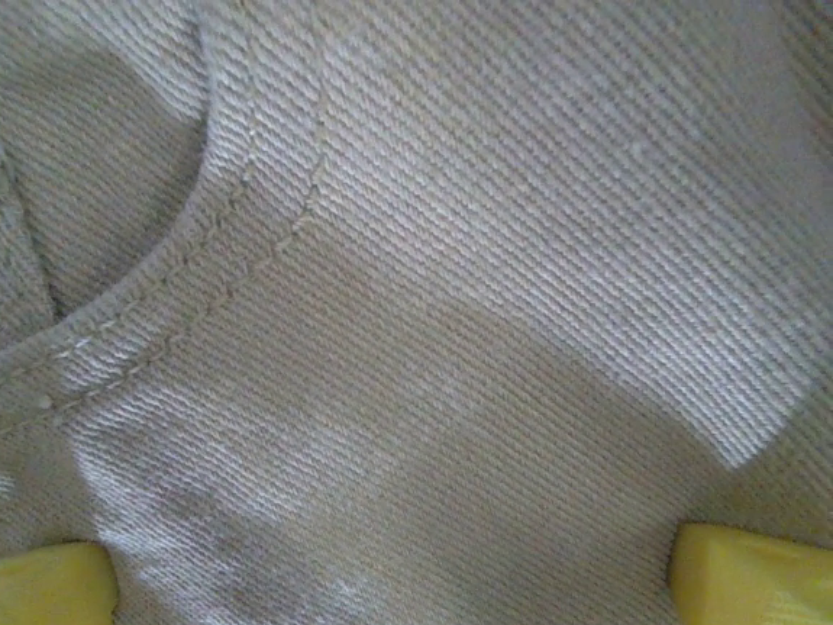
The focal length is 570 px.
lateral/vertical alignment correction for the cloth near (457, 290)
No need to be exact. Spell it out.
One centimetre to the right, four centimetres up
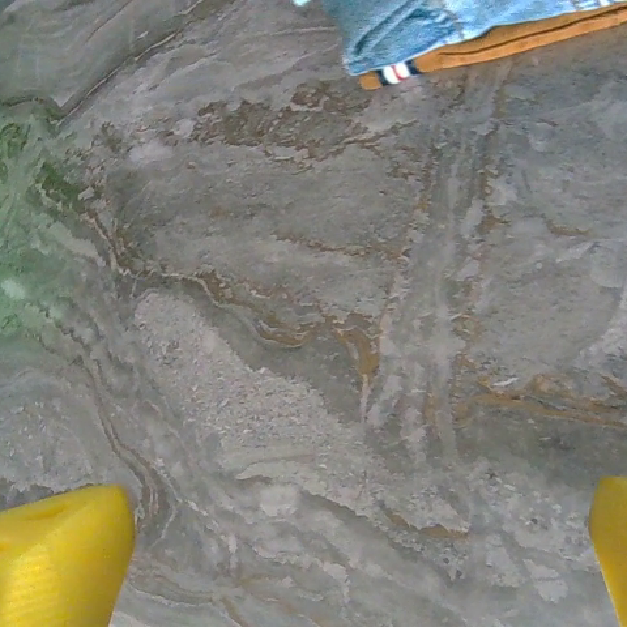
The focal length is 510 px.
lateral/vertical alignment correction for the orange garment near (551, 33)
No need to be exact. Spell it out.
Eight centimetres to the right, nine centimetres up
